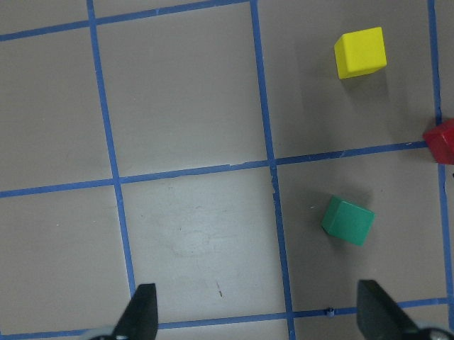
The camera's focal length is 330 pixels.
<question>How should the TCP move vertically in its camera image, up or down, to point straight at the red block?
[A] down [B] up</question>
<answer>B</answer>
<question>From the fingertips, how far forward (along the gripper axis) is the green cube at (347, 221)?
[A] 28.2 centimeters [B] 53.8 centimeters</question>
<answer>A</answer>
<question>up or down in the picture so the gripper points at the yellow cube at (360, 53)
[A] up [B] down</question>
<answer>A</answer>
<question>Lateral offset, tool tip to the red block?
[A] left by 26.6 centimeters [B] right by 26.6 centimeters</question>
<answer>B</answer>
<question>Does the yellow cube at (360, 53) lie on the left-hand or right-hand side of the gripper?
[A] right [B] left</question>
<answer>A</answer>
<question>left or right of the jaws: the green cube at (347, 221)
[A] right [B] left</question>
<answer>A</answer>
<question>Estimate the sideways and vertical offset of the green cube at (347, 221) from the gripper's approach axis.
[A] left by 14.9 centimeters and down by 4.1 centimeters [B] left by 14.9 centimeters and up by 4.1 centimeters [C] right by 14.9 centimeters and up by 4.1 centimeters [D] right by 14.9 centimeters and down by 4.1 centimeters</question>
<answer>D</answer>
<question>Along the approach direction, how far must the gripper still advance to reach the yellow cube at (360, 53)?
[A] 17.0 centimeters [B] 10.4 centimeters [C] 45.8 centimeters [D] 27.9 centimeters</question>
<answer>D</answer>
